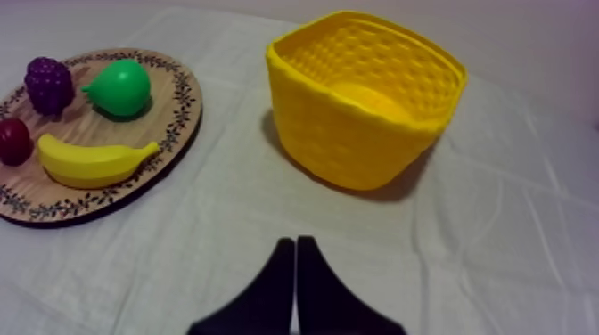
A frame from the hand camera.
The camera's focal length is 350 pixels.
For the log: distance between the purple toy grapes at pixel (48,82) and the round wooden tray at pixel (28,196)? about 14.6 cm
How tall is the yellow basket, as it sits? about 10.4 cm
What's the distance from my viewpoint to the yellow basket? about 44.6 cm
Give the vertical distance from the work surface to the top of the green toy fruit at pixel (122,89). about 5.6 cm
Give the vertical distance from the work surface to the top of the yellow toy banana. about 4.0 cm
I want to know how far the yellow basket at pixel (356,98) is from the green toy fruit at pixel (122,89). about 28.8 cm
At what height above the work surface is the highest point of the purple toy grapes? about 4.8 cm
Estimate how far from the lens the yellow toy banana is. about 25.2 cm
